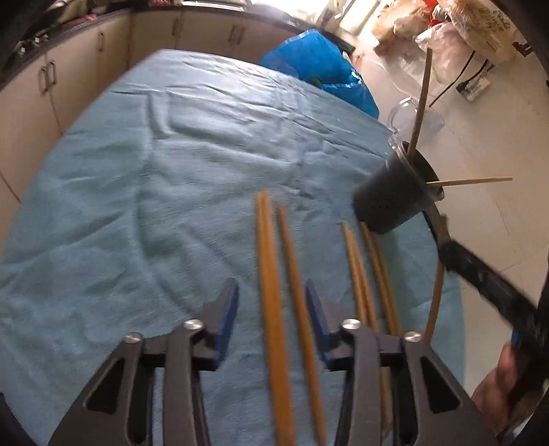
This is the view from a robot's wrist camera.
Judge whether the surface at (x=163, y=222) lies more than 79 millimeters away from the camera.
yes
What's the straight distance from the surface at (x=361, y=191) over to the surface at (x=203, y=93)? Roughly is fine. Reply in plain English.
About 267 millimeters, straight-line.
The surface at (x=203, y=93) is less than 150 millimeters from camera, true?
no
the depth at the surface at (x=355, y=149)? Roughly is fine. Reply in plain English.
About 335 millimeters.
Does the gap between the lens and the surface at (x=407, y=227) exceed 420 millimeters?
no
